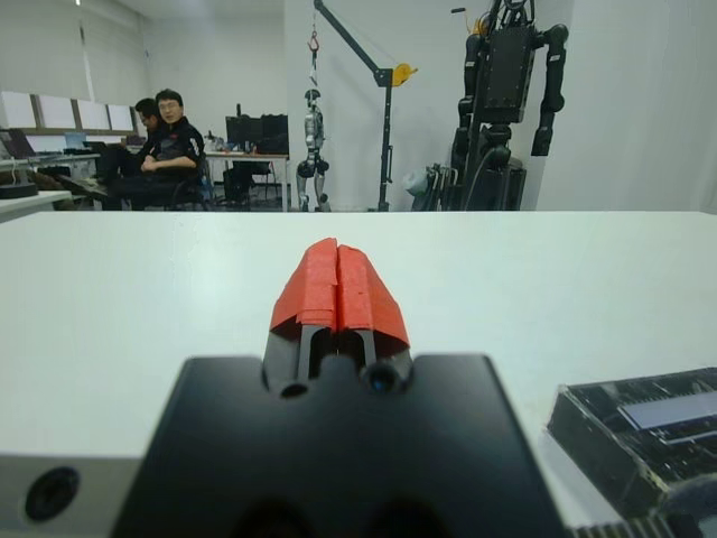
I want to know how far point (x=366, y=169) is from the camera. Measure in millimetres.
2700 mm or so.
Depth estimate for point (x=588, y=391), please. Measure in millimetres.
The depth is 156 mm.
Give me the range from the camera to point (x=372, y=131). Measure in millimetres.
The depth is 2608 mm.
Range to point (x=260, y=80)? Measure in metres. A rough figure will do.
The depth is 3.56 m.
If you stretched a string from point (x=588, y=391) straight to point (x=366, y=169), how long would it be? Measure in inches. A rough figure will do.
~107 in
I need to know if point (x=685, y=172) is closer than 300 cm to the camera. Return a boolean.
True
